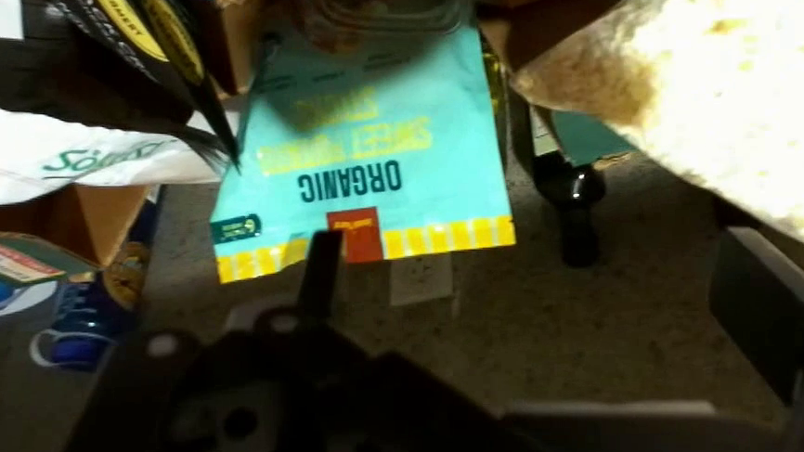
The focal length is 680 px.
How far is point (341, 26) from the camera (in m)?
0.51
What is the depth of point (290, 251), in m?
0.53
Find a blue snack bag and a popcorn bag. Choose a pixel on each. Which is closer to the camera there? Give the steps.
Blue snack bag: at (370, 155), depth ≈ 49.7 cm
Popcorn bag: at (784, 67), depth ≈ 25.9 cm
Compare the depths: 25.9 < 49.7
Answer: popcorn bag
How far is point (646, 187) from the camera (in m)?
0.64
